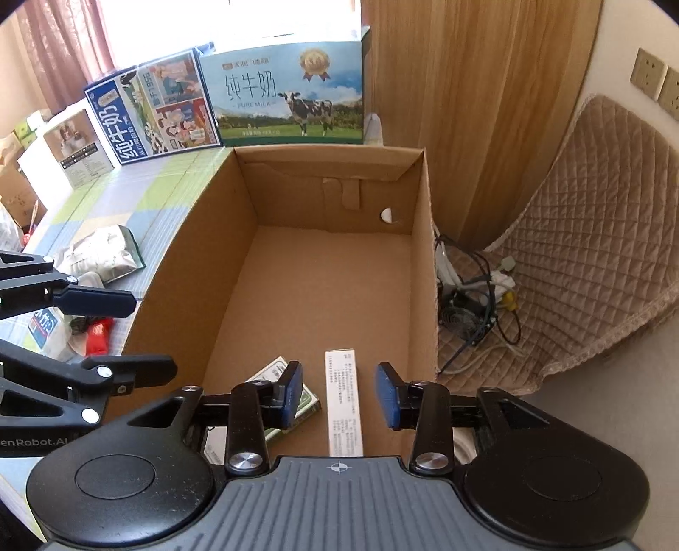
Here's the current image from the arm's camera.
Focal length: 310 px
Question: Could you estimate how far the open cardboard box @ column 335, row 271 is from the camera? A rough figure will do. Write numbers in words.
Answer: thirty-six centimetres

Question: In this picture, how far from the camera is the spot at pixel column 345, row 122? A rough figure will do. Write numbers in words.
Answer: forty-six centimetres

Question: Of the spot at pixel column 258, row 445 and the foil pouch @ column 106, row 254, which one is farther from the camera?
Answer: the foil pouch @ column 106, row 254

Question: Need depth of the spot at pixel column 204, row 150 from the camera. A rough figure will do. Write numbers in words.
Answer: fifty-four centimetres

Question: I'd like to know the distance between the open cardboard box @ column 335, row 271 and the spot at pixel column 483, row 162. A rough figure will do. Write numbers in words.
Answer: fifty-two centimetres

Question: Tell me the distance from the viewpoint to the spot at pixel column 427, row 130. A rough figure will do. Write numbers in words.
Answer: fifty-nine centimetres

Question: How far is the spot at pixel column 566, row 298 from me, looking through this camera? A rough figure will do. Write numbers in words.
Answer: forty-nine centimetres

